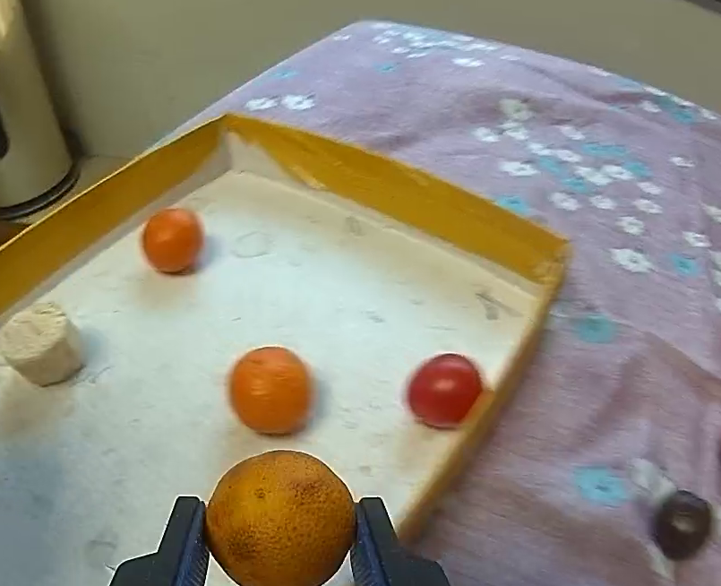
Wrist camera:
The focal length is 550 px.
Distance between the point at 472,164 and the point at 477,164 please
Report lengths in meters. Tell me briefly. -> About 0.005 metres, straight-line.
Which of the point at 34,320 or the orange located at 279,521 is the shorter distance from the camera? Tell me briefly. -> Looks like the orange located at 279,521.
Of the two, the point at 683,325 and the point at 477,164, which one is farther back? Tell me briefly. -> The point at 477,164, by depth.
I want to know how far the point at 406,156 is from the camera. Report lengths in meters. Tell me briefly. -> 0.385 metres from the camera.
I'm wondering how far the point at 683,325 is from the orange located at 279,521. Report lengths in meters. Tell me briefly. -> Close to 0.264 metres.
Identify whichever of the point at 472,164 and the point at 76,98 lies farther from the camera. Tell me briefly. -> Looks like the point at 76,98.
From where this photo was taken, how far away is the point at 186,9, in meters? Tell me briefly. -> 1.379 metres from the camera.
